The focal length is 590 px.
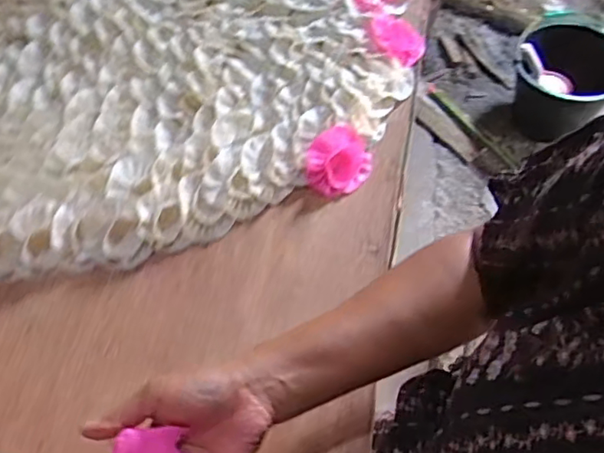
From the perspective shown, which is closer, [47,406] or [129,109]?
[47,406]

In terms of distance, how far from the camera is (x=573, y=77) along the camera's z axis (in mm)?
1775

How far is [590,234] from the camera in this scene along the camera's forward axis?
29.6 centimetres

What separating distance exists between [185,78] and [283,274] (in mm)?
265

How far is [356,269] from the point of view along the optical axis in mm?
609

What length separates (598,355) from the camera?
0.287 meters

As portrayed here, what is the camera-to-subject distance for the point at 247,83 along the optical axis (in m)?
0.700

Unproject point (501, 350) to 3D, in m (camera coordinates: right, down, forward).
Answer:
(0.119, 0.074, 0.355)

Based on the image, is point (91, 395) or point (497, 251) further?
point (91, 395)

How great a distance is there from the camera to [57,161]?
0.622 meters

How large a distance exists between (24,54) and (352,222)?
1.466ft

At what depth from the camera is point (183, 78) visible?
2.262ft

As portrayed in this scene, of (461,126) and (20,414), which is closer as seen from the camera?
(20,414)

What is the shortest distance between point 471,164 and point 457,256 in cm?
138.4

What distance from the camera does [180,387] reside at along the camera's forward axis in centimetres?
42.9

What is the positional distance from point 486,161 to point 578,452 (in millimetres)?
1612

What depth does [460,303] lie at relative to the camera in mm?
464

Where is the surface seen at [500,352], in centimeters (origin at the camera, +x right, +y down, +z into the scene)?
(11.8, 7.5, 35.5)

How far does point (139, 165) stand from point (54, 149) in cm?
8.8

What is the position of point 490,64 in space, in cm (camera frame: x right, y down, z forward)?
(63.0, -54.4, 198.0)

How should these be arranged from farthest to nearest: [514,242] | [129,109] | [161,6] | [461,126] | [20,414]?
[461,126] > [161,6] > [129,109] > [20,414] > [514,242]

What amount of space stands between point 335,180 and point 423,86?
4.491 feet

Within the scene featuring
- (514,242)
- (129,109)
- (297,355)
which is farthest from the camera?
(129,109)
